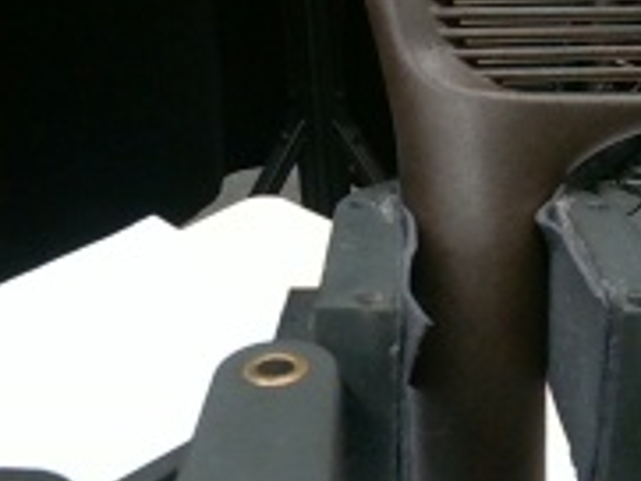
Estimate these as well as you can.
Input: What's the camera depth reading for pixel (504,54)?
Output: 81 millimetres
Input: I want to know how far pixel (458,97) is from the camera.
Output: 80 millimetres
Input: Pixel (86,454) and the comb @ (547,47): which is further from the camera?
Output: pixel (86,454)
